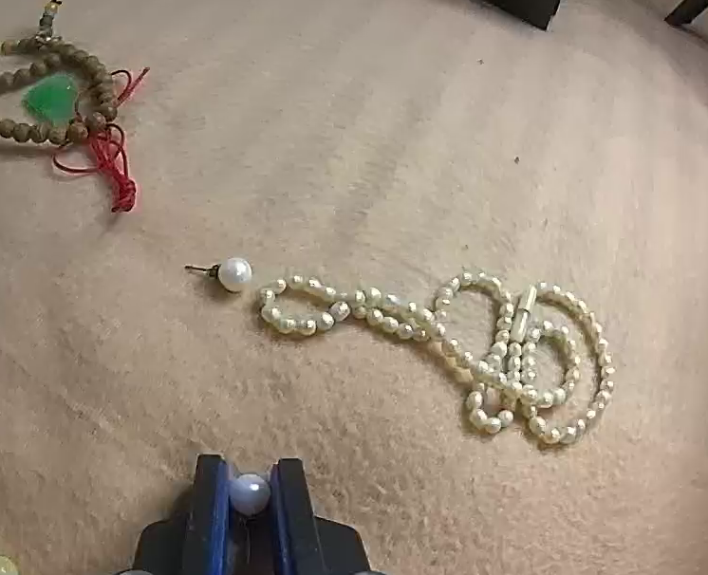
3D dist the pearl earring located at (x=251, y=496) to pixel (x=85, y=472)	3.8 centimeters
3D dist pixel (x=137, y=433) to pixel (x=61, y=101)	12.6 centimeters
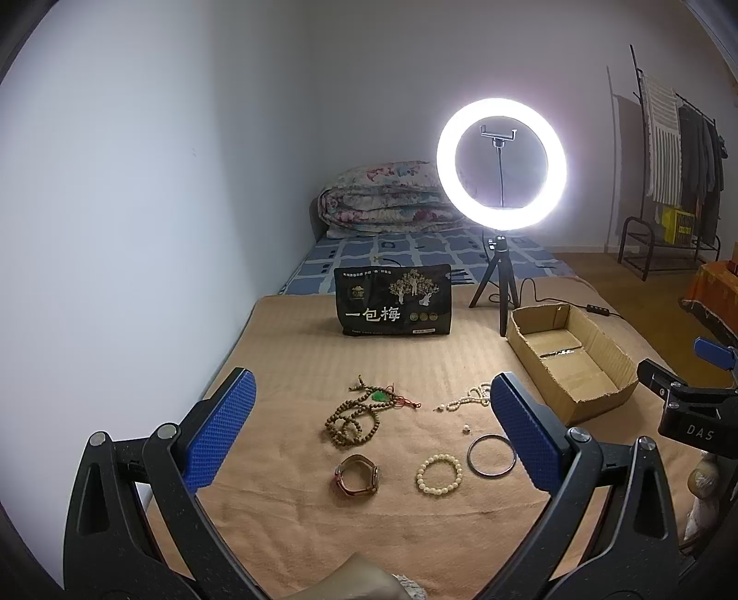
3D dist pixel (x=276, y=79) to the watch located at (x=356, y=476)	118.3 centimeters
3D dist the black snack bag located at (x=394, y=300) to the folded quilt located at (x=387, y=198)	81.0 centimeters
